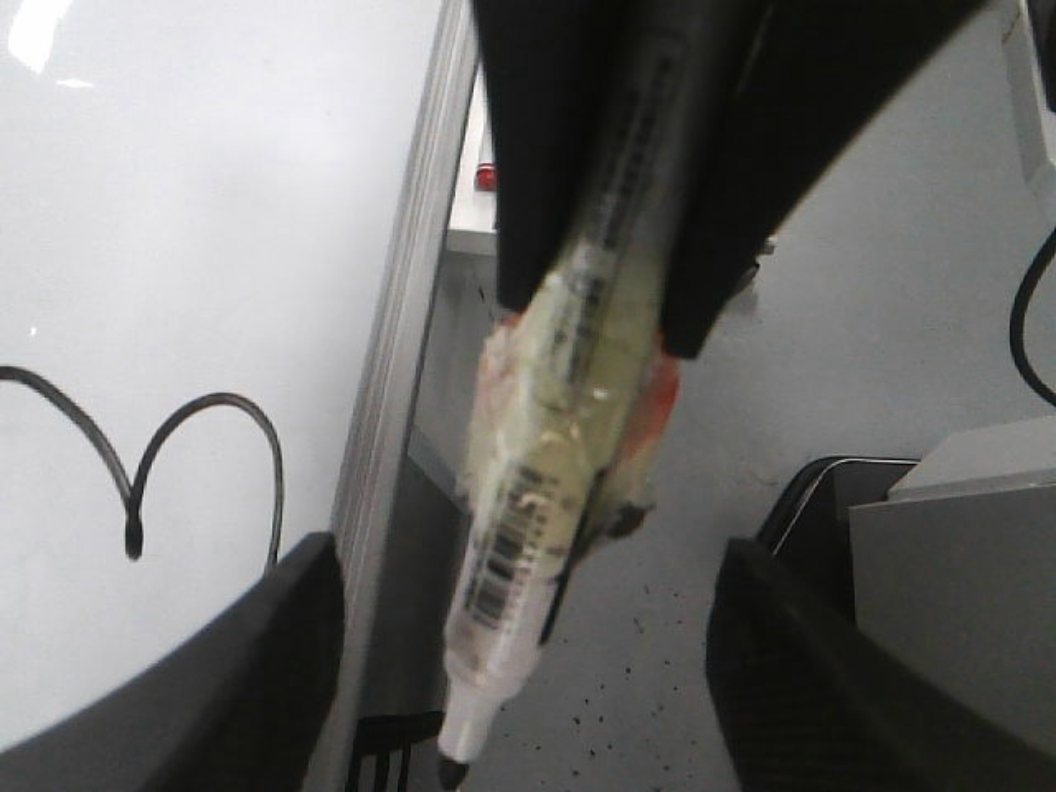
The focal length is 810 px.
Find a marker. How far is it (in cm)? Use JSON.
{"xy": [573, 372], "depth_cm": 9.9}
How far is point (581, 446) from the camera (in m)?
0.102
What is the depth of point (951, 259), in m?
1.169
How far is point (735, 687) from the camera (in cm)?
10.2
